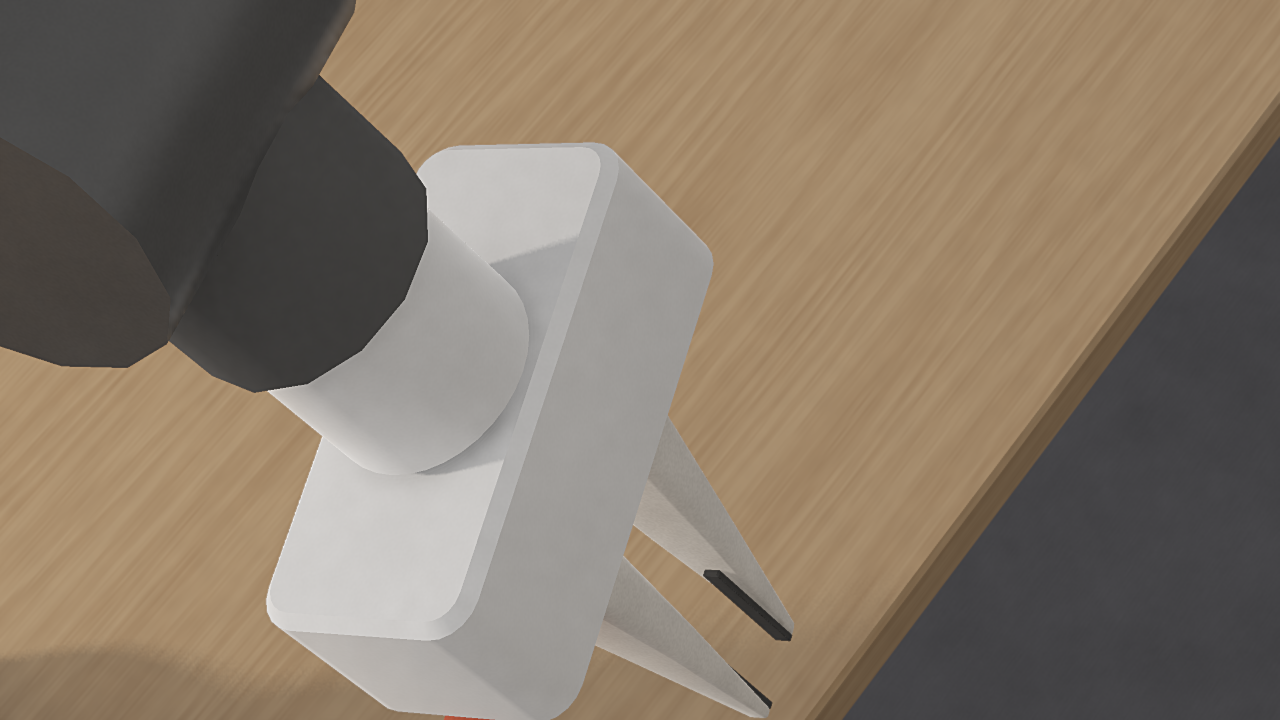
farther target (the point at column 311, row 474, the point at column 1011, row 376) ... point at column 1011, row 376
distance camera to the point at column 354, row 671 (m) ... 0.76
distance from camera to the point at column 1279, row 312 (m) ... 2.23
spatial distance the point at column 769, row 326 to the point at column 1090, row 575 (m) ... 0.90
